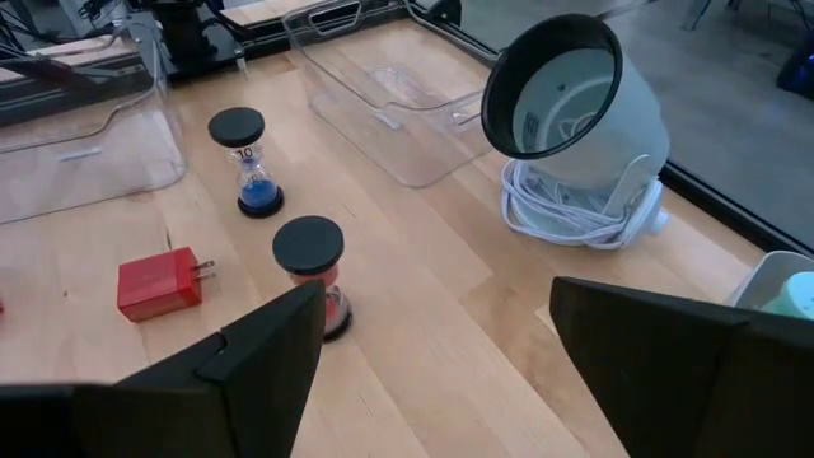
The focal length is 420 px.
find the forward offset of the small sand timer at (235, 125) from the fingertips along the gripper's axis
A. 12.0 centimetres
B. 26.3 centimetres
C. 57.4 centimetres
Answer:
B
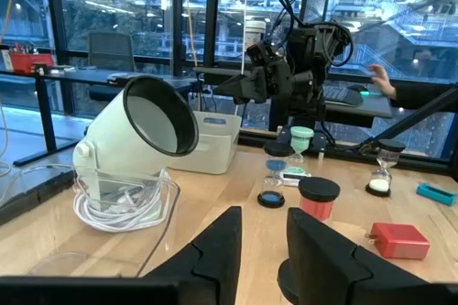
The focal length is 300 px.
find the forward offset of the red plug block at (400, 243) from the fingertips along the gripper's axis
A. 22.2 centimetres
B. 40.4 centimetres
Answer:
A
